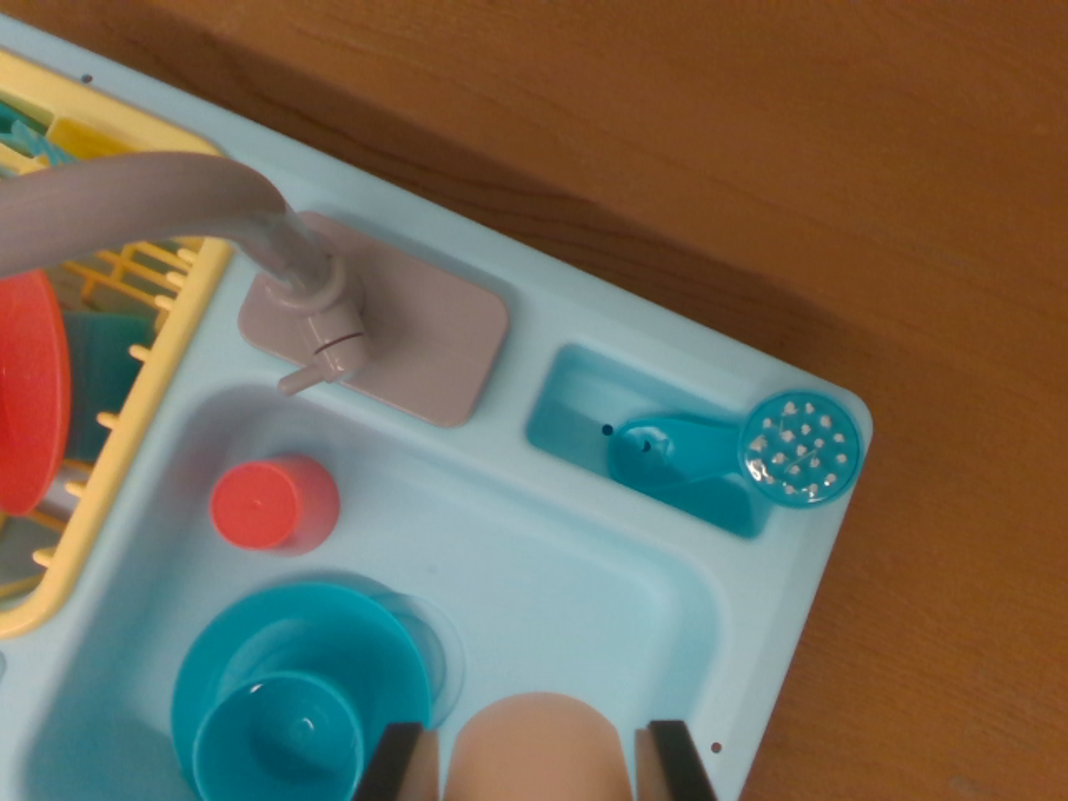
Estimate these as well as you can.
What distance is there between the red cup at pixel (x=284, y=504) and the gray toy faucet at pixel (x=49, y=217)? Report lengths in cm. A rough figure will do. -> 18 cm
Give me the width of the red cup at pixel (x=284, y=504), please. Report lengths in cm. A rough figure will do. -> 3 cm
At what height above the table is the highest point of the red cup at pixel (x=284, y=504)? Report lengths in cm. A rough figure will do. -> 10 cm
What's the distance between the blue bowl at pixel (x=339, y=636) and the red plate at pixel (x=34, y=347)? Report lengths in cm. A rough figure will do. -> 15 cm
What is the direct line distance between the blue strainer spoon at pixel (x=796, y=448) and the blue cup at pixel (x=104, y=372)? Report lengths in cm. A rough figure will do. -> 24 cm
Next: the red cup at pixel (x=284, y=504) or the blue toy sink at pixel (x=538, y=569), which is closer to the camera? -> The red cup
